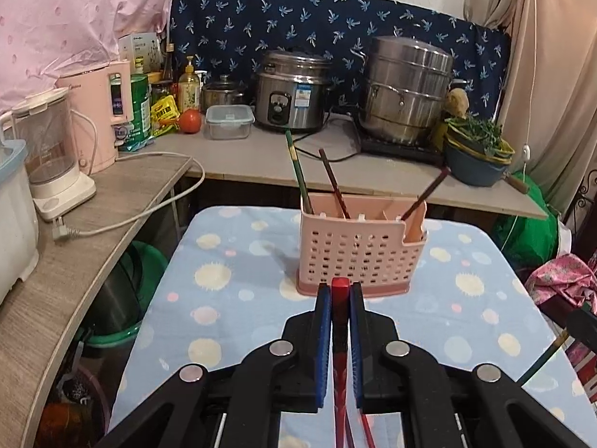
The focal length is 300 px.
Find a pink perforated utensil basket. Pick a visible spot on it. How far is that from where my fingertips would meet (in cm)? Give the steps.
Where the fingertips would meet: pixel (339, 290), depth ≈ 13.1 cm
Pink perforated utensil basket: pixel (372, 247), depth ≈ 40.4 cm
Forward = object depth - fingertip depth = 40.4 - 13.1 = 27.3 cm
Right of the fingertips ≈ 4.5 cm
Down from the fingertips ≈ 1.2 cm
Straight-line distance = √(forward² + right² + down²) = √(27.3² + 4.5² + 1.2²) = 27.7 cm
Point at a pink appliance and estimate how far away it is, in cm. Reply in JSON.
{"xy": [100, 92], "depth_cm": 44.9}
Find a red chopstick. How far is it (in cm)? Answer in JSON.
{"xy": [364, 419], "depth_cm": 28.3}
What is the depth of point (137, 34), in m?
0.739
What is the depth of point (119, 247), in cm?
35.9
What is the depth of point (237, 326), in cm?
37.2
